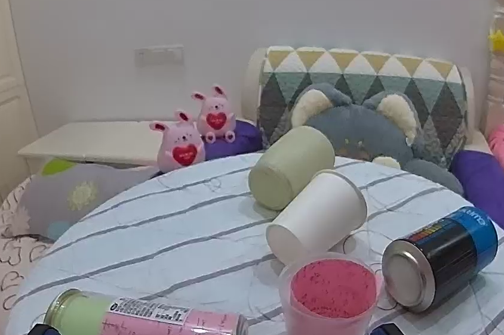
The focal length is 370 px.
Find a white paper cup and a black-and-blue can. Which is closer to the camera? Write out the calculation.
White paper cup: at (328, 209), depth ≈ 33.2 cm
Black-and-blue can: at (428, 263), depth ≈ 24.6 cm
Comparison: 24.6 < 33.2
Answer: black-and-blue can
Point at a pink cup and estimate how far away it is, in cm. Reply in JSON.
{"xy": [328, 292], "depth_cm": 24.5}
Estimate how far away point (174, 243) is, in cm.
39.9
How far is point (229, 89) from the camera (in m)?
1.385
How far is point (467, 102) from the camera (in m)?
0.865
